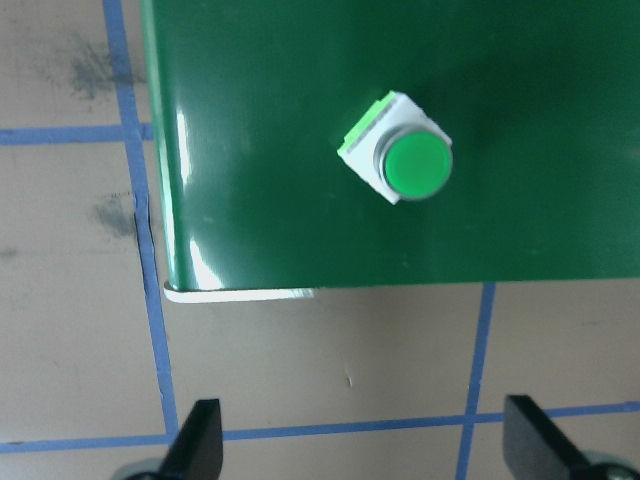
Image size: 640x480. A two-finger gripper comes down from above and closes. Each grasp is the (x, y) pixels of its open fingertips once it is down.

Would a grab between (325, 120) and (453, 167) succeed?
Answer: Yes

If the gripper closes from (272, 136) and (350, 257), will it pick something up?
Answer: No

